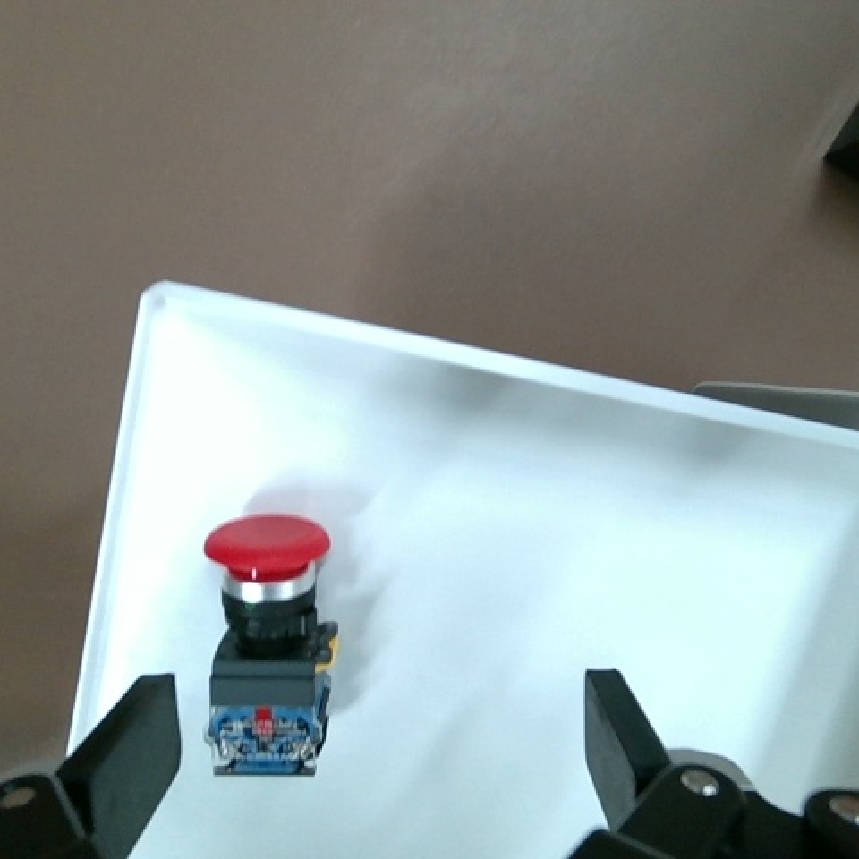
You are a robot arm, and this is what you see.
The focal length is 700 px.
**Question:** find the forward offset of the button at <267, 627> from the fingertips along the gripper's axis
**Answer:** about 4.8 centimeters

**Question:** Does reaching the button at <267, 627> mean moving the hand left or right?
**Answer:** left

